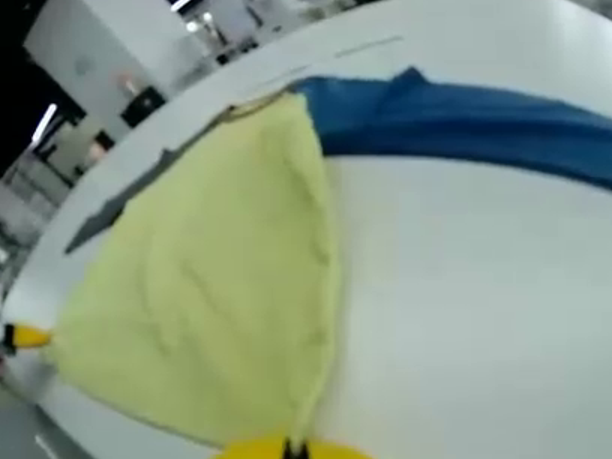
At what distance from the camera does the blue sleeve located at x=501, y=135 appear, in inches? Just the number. 6.7
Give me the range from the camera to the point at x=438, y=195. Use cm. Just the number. 16.3
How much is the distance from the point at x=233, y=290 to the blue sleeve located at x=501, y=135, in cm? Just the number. 19.6
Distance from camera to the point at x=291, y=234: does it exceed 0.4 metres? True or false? False
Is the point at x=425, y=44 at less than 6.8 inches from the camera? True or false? False
